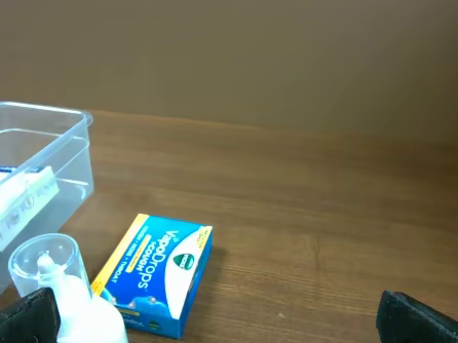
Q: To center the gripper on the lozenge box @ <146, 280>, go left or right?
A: left
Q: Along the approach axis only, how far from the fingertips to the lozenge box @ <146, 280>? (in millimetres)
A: 146
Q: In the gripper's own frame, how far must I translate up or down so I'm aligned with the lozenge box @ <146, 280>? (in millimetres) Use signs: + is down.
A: 117
